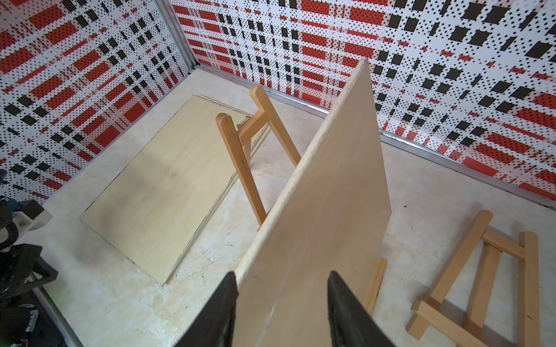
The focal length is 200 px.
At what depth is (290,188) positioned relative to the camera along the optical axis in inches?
5.70

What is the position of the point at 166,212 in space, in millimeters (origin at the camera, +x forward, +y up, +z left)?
(494, -91, 276)

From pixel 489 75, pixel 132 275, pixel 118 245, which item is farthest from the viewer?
pixel 118 245

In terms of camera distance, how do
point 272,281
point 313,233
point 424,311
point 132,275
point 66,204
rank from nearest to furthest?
1. point 272,281
2. point 313,233
3. point 424,311
4. point 132,275
5. point 66,204

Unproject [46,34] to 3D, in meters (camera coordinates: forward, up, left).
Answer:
(0.481, 0.316, 0.562)

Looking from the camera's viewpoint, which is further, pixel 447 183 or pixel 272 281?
pixel 447 183

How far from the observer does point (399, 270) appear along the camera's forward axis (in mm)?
395

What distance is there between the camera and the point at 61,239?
49.2 centimetres

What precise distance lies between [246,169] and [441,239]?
42.2cm

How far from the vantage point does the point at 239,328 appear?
0.124 m

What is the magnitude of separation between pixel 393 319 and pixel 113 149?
2.711 ft

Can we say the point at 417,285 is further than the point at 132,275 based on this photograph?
No

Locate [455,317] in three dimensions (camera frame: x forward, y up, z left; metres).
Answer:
(0.354, -0.239, -0.316)

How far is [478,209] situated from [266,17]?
665mm

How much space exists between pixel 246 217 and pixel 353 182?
0.308m

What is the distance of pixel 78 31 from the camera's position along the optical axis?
1.714ft

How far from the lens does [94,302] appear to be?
41.9cm

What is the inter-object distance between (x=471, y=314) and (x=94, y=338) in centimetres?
69.9

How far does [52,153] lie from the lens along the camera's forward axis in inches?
22.78

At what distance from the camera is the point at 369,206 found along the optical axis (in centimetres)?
28.3

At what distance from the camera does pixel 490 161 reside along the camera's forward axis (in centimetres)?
47.4

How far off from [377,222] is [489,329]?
265 millimetres

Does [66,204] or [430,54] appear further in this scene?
[66,204]
